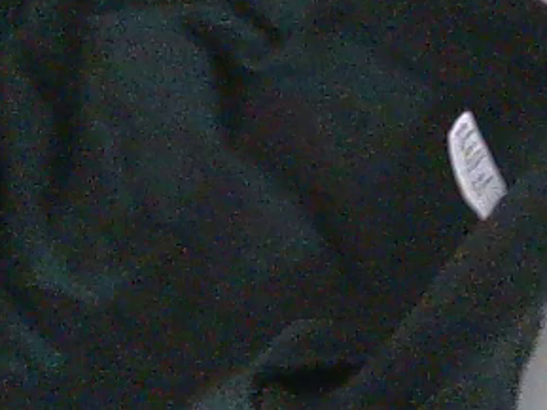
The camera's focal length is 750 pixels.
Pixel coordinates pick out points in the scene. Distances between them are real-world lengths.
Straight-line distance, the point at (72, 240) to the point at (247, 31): 160 millimetres.
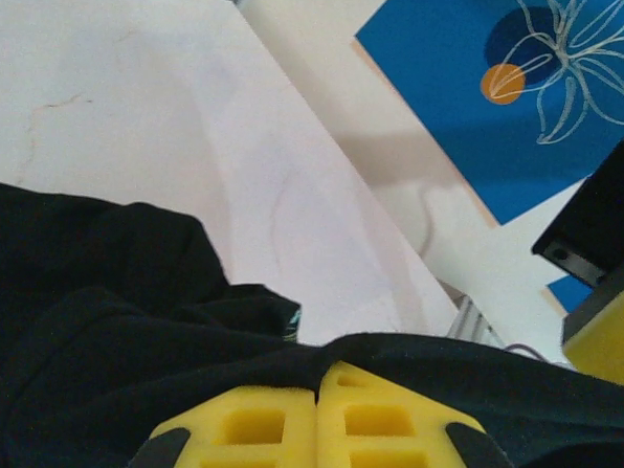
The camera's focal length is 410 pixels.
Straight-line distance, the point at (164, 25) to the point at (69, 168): 319 millimetres.
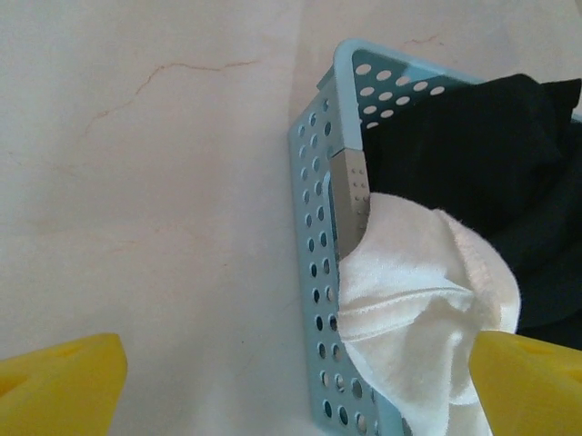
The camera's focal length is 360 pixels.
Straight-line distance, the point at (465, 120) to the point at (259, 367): 187 millimetres.
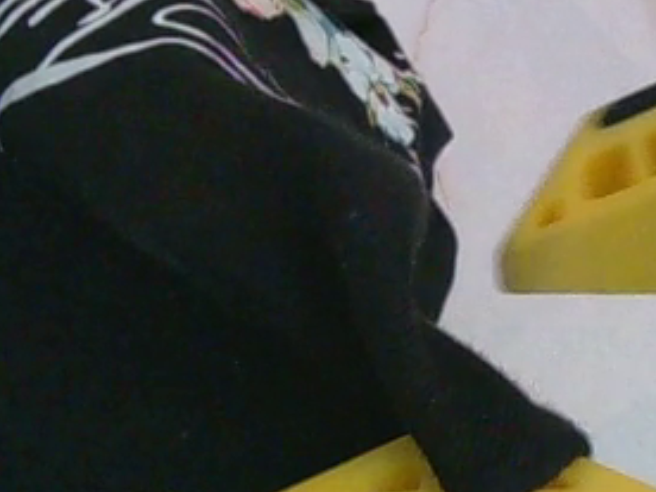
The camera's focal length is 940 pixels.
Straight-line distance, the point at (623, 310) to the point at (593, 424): 64 millimetres.
